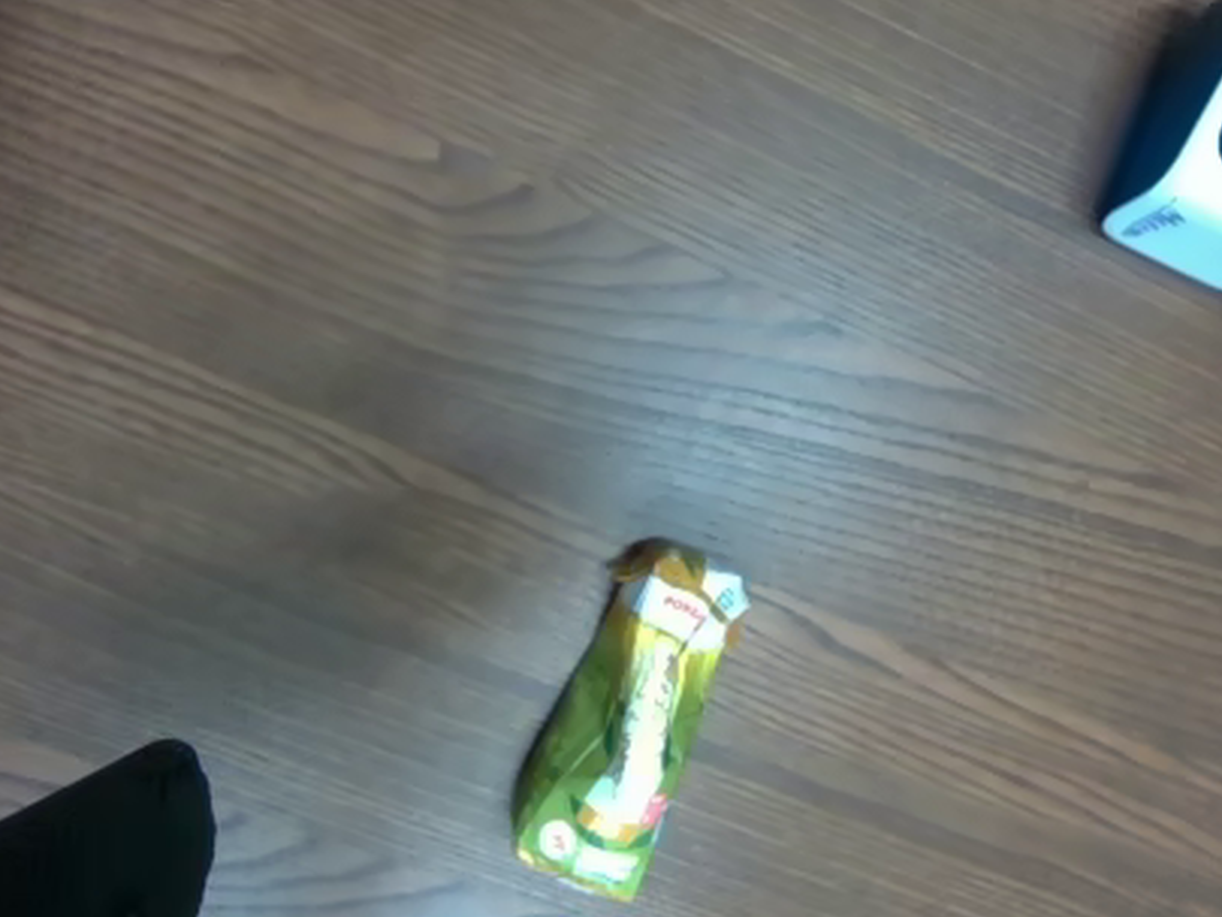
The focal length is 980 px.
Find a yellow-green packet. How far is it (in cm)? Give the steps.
Location: (620, 734)
Edges: (565, 691), (692, 740)
Apparent size = sqrt((692 - 565)^2 + (740 - 691)^2) = 136 px
Physical size: about 5.6 cm
Distance from the camera = focal length * physical size / apparent size = 980 * 5.6 / 136 = 40.4 cm
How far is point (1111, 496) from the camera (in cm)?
46.4
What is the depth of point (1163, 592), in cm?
47.1
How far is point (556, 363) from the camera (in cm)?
41.4
